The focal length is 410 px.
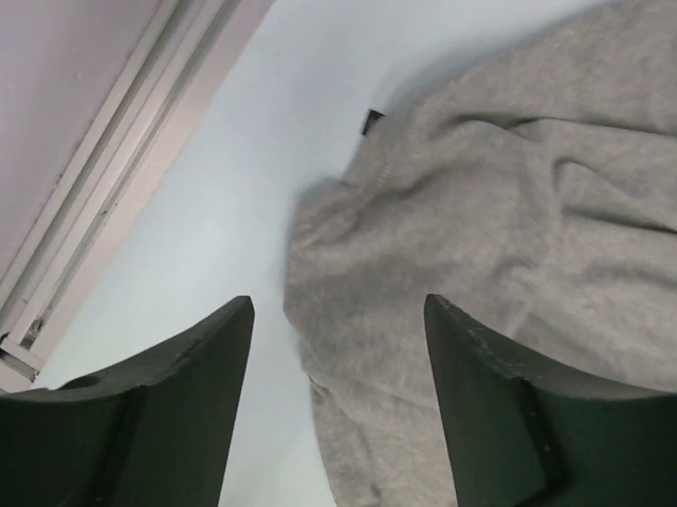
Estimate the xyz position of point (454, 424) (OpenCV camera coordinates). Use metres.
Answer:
(0.033, 0.049, 0.117)

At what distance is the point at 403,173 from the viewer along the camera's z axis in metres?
0.258

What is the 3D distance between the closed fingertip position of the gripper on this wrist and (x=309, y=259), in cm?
12.4

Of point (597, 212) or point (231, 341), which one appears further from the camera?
point (597, 212)

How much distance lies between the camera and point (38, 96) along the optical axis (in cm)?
22.5

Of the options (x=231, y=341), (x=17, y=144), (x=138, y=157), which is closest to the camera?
(x=231, y=341)

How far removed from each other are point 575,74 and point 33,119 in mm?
317

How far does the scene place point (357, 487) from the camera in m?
0.297

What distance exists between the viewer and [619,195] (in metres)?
0.254

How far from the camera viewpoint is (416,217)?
0.262m

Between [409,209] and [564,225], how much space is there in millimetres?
98

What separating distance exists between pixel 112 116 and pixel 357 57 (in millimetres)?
162

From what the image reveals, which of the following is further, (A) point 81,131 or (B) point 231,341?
(A) point 81,131

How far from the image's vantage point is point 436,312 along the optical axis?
138mm

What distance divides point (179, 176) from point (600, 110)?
26.5cm

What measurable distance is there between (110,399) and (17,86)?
225 millimetres

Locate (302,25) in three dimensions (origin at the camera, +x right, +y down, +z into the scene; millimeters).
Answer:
(-23, -137, 248)

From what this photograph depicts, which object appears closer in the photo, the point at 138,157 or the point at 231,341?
the point at 231,341

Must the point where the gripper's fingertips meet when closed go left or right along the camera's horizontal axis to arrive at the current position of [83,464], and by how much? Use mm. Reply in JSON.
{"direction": "left", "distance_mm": 35}

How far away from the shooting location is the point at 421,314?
27.2 cm

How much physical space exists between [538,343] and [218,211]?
227 millimetres

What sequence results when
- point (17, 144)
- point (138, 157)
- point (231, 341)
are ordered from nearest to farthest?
point (231, 341)
point (17, 144)
point (138, 157)

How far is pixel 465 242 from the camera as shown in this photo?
0.263m

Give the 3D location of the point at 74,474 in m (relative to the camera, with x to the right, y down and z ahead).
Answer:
(-0.037, 0.031, 0.057)

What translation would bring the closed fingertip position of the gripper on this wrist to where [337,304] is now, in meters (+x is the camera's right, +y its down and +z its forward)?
(0.001, 0.016, 0.125)

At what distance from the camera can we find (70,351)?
28.8 cm

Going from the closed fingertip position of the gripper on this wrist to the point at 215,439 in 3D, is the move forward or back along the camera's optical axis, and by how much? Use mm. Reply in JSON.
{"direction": "back", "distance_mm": 41}
